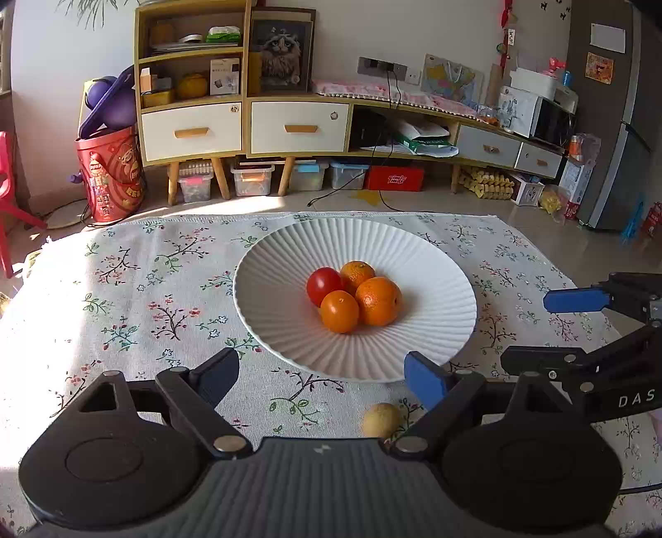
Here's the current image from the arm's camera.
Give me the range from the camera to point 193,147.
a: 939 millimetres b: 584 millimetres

a

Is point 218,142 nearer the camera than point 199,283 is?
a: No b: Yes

a

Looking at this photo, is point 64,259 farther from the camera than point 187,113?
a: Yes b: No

b

